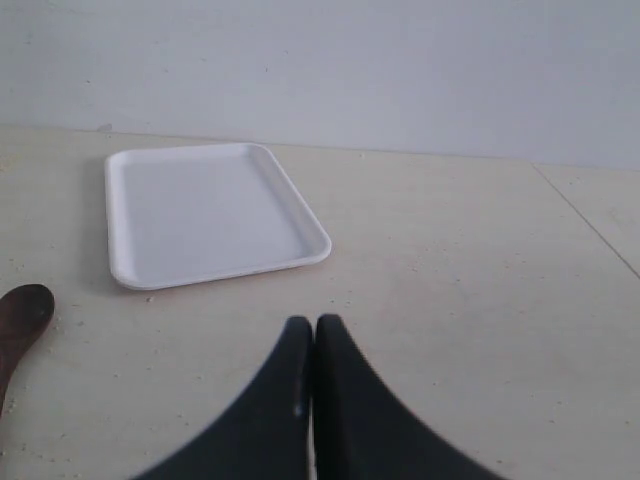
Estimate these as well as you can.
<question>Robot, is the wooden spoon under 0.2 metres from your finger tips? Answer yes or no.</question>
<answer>no</answer>
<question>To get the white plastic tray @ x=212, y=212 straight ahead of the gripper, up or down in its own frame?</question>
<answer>down</answer>
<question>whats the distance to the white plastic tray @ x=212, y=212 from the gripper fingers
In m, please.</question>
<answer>about 0.413 metres</answer>
